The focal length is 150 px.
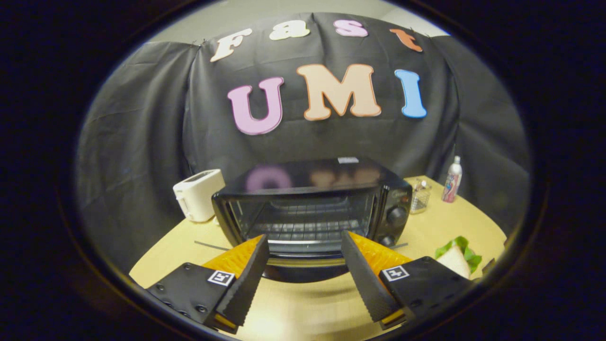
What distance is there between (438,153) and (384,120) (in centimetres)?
42.7

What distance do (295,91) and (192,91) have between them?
662 mm

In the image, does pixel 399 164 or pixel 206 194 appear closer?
pixel 206 194

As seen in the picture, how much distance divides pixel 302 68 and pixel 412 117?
0.59 metres

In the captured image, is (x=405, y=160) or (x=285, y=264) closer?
(x=285, y=264)

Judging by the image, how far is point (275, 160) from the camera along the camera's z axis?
73.6 cm

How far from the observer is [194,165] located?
0.75 m

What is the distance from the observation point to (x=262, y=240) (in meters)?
0.13

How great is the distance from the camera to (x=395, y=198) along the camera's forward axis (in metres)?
0.21

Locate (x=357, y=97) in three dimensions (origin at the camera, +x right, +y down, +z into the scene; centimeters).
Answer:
(22.6, -40.4, 57.7)

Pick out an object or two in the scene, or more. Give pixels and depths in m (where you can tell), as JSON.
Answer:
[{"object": "glass jar", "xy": [419, 194]}, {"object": "sandwich", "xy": [457, 258]}, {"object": "white toaster", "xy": [198, 194], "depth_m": 0.426}, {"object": "bottle", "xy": [452, 181]}, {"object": "toaster oven", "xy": [312, 204]}, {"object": "oven door", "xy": [307, 254], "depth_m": 0.271}]

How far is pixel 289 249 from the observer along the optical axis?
28.0 centimetres

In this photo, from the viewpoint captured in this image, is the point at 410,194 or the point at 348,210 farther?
the point at 348,210

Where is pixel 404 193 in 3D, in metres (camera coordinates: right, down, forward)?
(0.151, 0.030, 0.206)

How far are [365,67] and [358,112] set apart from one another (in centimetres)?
28.1

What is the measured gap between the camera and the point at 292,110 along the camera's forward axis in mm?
632

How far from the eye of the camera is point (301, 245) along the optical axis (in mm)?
289

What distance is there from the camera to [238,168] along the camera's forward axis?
0.77m
